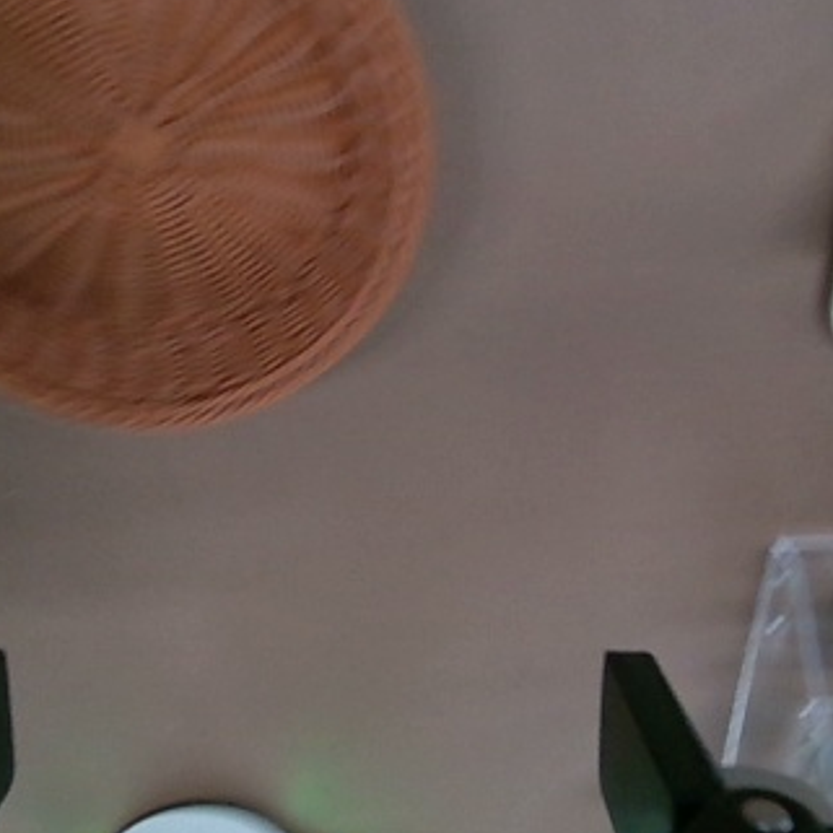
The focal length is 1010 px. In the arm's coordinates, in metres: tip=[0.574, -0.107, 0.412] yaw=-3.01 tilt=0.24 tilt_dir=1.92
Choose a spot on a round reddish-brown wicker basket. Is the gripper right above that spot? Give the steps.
Round reddish-brown wicker basket: at (125, 131)
Going straight down, the gripper lands at: (318, 148)
Gap right in the picture ≈ -0.099 m
Gap up in the picture ≈ 0.011 m
Picture right, in the arm's axes = (cos(yaw), sin(yaw)) = (cos(-3.01), sin(-3.01)) = (-0.991, -0.131)
Picture up, in the arm's axes = (-sin(yaw), cos(yaw)) = (0.131, -0.991)
Move = gap right × picture right + gap up × picture up = -0.099 × (-0.991, -0.131) + 0.011 × (0.131, -0.991) = (0.100, 0.002) m
New position = tip + move = (0.574, -0.107) + (0.100, 0.002) = (0.674, -0.105) m
Distance to move = √(0.100² + 0.002²) = 0.100 m
Lined up (within 0.02 m)? 0.100 ≥ 0.02, so no
